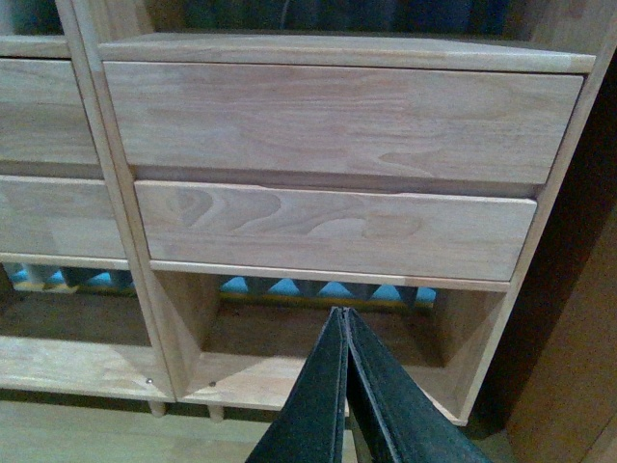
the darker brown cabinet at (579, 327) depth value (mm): 587
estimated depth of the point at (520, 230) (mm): 510
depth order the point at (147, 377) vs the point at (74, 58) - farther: point at (147, 377)
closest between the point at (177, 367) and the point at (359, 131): point at (359, 131)
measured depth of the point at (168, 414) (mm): 865
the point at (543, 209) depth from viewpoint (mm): 493
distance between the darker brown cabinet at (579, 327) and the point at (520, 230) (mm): 216
